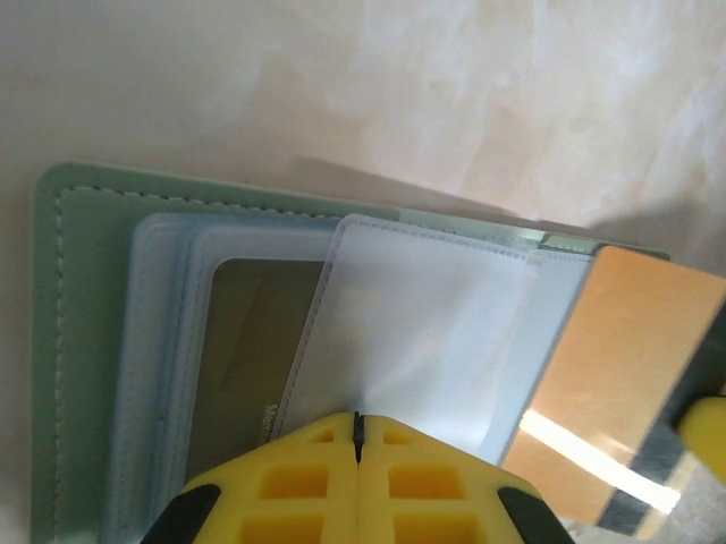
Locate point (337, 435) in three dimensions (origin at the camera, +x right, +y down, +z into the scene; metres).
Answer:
(-0.003, 0.029, 0.081)

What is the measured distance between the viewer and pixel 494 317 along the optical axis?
0.109 metres

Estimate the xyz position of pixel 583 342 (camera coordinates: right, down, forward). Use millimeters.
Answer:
(63, 18, 122)

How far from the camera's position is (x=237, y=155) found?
70 mm

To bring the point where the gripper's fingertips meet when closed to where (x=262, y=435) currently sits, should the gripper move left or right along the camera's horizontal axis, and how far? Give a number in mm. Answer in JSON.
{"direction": "left", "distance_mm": 19}

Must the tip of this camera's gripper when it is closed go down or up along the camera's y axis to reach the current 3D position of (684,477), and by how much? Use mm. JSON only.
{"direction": "down", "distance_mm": 26}

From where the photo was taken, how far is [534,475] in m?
0.132

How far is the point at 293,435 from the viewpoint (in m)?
0.080

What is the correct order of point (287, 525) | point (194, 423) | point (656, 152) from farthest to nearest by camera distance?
point (656, 152), point (194, 423), point (287, 525)

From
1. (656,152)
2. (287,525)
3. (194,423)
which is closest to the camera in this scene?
(287,525)

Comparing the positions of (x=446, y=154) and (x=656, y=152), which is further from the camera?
(x=656, y=152)

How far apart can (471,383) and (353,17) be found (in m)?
0.088

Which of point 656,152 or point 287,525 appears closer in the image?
point 287,525

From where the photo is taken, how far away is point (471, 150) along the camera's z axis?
9.1 cm

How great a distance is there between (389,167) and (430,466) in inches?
2.07

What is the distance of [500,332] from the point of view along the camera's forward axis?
4.44 inches

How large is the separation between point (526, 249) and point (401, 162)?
1.70 inches

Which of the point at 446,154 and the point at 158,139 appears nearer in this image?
the point at 158,139

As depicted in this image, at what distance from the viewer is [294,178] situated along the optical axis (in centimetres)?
7.6

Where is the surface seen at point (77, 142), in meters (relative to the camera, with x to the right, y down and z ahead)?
(-0.038, -0.018, 0.060)

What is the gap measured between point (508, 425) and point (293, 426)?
0.231 feet

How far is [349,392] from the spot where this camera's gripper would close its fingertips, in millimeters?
10

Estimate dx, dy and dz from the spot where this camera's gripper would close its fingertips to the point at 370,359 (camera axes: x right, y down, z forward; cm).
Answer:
(0.2, -1.6, 0.2)

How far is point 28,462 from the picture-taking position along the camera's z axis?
7.4 cm

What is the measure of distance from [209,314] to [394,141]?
4.5 cm

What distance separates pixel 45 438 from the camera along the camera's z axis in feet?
0.236

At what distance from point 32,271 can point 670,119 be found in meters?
0.147
